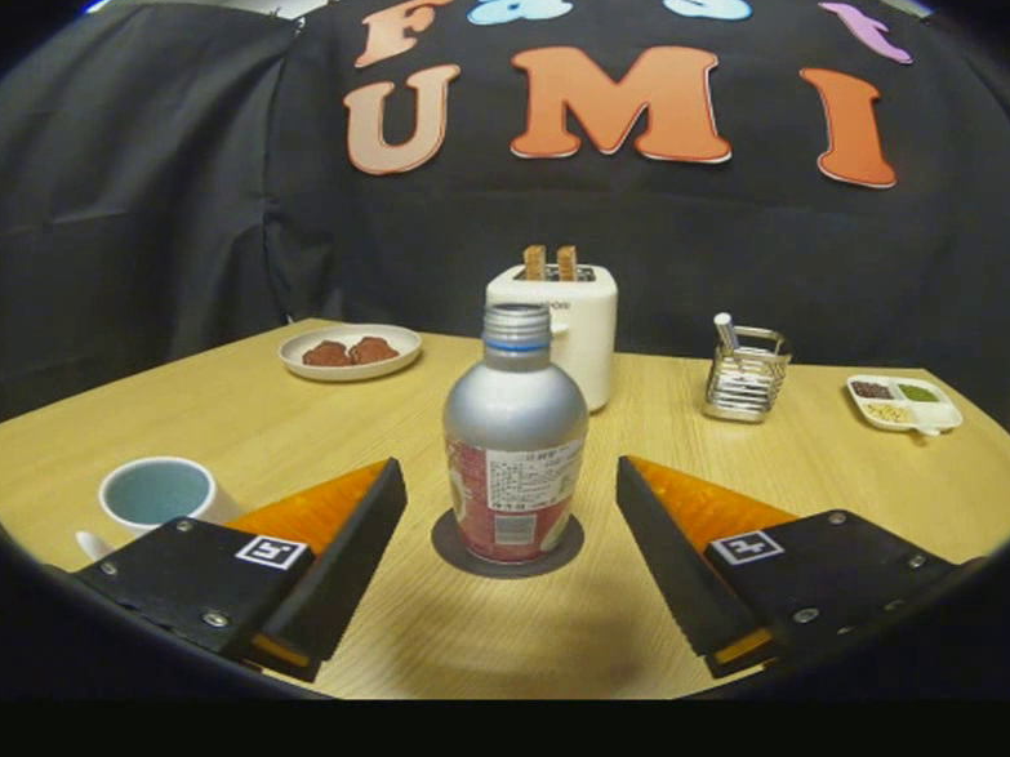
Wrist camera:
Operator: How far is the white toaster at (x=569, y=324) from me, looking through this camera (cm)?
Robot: About 40.2 cm.
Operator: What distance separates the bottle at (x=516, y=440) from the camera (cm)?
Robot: About 18.0 cm.
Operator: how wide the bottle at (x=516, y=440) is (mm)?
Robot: About 68 mm.
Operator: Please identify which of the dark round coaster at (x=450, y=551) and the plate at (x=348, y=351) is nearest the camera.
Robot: The dark round coaster.
